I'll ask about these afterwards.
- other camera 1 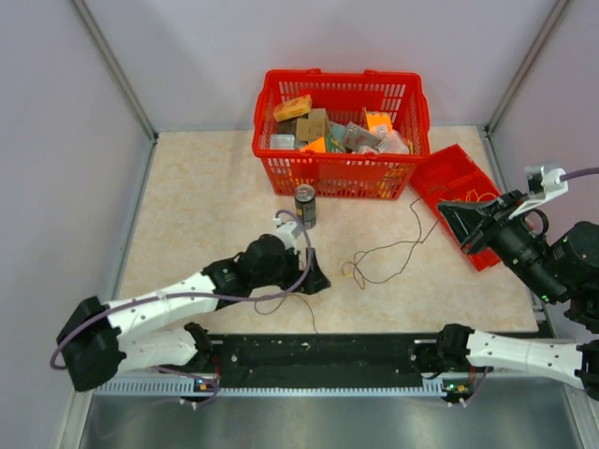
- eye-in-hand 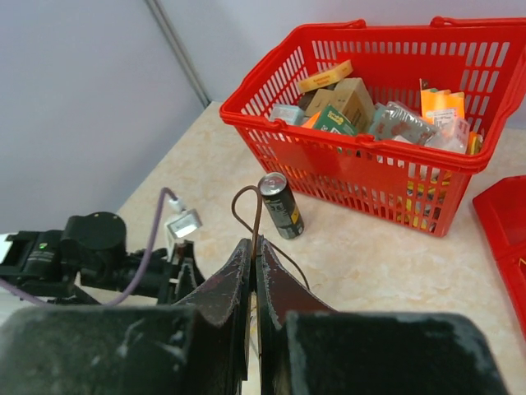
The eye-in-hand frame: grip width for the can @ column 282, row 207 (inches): 2.1
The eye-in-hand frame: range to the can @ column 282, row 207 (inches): 23.2
